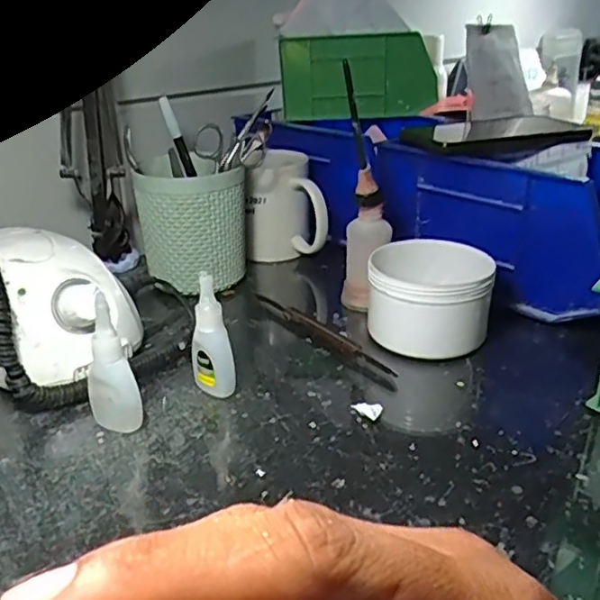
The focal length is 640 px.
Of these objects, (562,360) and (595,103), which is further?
(595,103)

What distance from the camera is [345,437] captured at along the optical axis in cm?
38.8

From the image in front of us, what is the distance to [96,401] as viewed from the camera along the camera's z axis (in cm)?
39.2

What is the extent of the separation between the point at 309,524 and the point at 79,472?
11.44 inches

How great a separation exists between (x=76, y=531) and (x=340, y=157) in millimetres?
420

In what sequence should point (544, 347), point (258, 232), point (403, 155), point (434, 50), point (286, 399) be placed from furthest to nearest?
point (434, 50), point (258, 232), point (403, 155), point (544, 347), point (286, 399)

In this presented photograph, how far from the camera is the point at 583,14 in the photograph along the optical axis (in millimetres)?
1116

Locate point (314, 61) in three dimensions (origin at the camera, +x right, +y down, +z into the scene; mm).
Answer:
(15, -241, 648)

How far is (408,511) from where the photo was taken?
332mm

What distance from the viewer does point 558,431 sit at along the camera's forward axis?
0.390 metres

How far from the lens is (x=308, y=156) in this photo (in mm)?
636

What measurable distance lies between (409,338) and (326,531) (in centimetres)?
36.4

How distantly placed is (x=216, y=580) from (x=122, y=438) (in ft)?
1.009

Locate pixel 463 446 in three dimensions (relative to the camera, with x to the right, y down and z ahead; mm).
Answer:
(96, 86, 378)

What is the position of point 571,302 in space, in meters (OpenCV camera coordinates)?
(0.207, 0.002, 0.489)

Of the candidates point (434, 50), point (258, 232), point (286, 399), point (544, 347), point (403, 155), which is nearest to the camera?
point (286, 399)

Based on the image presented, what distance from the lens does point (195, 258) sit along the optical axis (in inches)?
21.39

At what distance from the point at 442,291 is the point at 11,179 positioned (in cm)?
42.9

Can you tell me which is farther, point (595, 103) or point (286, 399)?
point (595, 103)

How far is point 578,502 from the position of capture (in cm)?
33.7

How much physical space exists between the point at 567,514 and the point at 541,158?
1.092ft

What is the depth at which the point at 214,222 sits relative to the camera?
536mm

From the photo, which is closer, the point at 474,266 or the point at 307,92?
the point at 474,266
